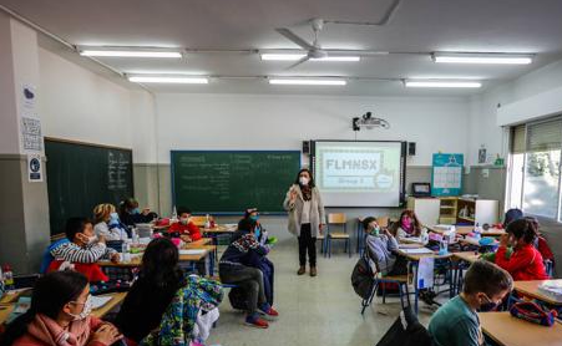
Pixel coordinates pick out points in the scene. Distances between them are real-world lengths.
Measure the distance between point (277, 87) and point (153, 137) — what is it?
2909 millimetres

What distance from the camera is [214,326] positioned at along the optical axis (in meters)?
3.50

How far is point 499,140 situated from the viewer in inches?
234

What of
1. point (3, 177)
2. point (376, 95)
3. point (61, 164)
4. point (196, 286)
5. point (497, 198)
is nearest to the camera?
point (196, 286)

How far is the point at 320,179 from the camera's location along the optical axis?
7.11m

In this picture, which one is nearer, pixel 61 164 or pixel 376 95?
pixel 61 164

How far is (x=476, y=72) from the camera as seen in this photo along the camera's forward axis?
525 cm

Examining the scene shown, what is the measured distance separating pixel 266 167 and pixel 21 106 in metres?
4.17

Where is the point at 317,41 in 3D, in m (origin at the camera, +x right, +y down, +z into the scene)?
(0.50, -1.70, 4.25)

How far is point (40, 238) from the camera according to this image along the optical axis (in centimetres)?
417

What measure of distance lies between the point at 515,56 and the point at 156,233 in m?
5.79

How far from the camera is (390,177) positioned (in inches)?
276

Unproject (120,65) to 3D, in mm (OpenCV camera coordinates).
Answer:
(-2494, -1674, 5402)

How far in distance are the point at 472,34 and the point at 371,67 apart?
1604 mm

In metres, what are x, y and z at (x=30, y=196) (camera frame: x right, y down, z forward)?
(-2.94, 0.29, 4.06)

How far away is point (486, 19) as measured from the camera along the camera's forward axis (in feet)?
11.3

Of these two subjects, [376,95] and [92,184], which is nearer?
[92,184]

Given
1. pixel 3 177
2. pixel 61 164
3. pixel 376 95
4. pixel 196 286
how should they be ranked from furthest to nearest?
pixel 376 95 > pixel 61 164 > pixel 3 177 > pixel 196 286

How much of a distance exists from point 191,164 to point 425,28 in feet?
17.4

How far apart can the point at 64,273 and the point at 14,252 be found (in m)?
3.06

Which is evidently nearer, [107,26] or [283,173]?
[107,26]

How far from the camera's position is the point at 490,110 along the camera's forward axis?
6263 mm

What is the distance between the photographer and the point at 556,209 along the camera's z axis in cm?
458
